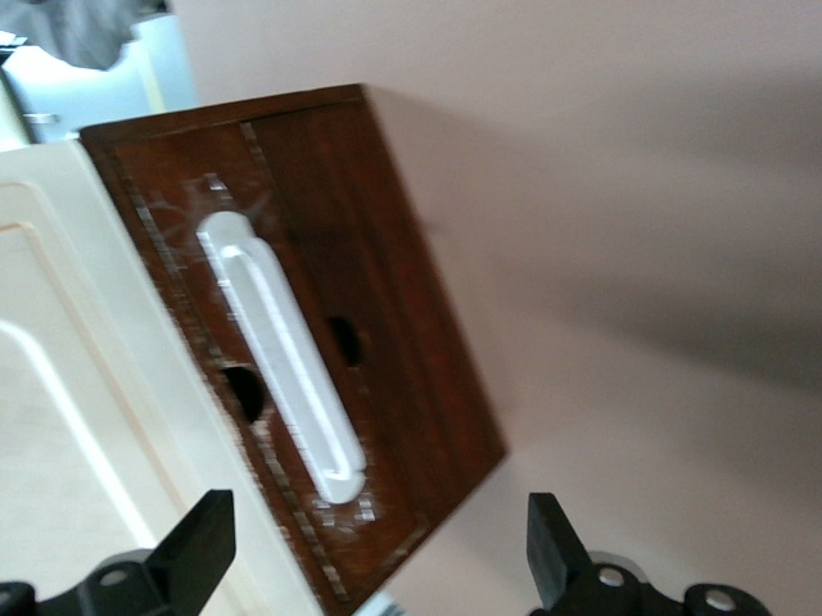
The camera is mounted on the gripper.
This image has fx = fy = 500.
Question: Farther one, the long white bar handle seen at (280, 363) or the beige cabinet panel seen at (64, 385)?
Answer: That's the long white bar handle.

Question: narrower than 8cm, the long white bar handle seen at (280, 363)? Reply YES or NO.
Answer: YES

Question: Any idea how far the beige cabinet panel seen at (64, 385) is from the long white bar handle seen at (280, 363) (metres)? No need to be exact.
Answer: About 0.11m, straight-line.

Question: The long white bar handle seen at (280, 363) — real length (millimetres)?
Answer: Maybe 214mm.

